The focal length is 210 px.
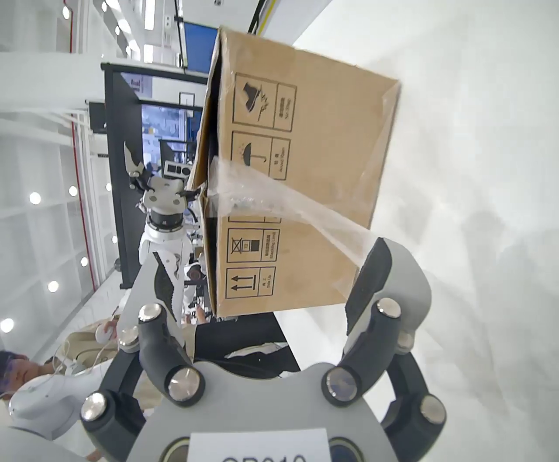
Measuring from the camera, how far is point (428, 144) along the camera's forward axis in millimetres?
156

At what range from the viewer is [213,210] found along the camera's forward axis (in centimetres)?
17.9

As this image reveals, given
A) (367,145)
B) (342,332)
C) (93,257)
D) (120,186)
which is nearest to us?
(367,145)

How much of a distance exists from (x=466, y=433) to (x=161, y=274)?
228 millimetres

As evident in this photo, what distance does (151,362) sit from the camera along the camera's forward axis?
62 mm

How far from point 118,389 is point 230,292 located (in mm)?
138

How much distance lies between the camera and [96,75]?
98.60 inches

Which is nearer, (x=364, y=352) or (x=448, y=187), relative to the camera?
(x=364, y=352)

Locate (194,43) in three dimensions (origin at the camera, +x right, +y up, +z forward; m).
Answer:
(-0.921, 2.171, 2.281)

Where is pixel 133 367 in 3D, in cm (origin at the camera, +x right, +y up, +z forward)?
(-5.0, -4.9, 7.3)

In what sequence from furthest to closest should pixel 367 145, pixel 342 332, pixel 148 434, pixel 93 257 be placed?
pixel 93 257, pixel 342 332, pixel 367 145, pixel 148 434

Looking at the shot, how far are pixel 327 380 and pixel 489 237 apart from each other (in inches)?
5.57

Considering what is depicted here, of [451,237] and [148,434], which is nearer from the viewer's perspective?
[148,434]

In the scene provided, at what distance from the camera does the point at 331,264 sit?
22.5cm

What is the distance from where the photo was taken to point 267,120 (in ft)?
0.52

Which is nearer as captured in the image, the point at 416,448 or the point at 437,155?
the point at 416,448

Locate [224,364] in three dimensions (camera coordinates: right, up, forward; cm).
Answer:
(-23.8, -64.2, 100.3)

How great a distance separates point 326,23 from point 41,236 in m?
5.58

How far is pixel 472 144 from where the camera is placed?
127 millimetres

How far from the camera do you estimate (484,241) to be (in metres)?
0.12

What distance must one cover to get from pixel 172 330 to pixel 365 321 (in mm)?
70

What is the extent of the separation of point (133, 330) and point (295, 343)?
41.7cm

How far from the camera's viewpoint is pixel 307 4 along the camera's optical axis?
1.16m
